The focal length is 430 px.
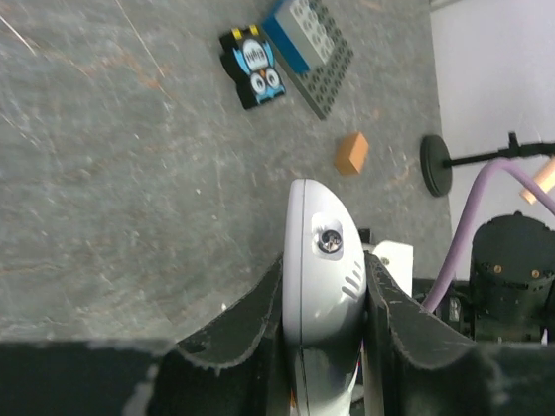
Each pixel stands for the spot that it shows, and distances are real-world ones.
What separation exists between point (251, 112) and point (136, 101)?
118mm

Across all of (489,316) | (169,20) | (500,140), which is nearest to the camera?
(489,316)

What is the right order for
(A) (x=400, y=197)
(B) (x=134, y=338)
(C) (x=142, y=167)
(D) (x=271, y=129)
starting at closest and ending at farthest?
(B) (x=134, y=338), (C) (x=142, y=167), (D) (x=271, y=129), (A) (x=400, y=197)

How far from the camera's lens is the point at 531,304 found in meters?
0.256

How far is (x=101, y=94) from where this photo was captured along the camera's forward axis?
307 mm

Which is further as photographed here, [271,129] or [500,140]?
[500,140]

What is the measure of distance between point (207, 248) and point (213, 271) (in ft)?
0.065

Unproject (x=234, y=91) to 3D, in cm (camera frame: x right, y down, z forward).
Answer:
(-3.8, -10.6, 40.1)

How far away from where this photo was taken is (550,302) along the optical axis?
25.8 centimetres

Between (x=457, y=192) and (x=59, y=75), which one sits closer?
(x=59, y=75)

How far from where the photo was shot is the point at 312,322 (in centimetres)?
9.6

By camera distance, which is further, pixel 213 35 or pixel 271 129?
pixel 271 129

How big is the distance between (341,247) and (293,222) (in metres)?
0.013

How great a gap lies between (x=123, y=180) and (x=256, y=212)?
0.128m

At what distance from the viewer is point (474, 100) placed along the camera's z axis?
829 mm

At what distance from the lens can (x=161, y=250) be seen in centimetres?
32.5

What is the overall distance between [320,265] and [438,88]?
0.897 meters

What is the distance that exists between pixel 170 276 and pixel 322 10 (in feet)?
1.208

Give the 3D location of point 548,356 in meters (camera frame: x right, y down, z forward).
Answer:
(0.022, 0.012, 0.032)

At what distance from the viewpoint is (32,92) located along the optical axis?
0.276 meters

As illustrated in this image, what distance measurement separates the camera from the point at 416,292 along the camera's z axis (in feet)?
1.061

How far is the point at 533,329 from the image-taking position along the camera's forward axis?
0.282 meters

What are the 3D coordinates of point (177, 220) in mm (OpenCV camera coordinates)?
(-75, 10, 338)
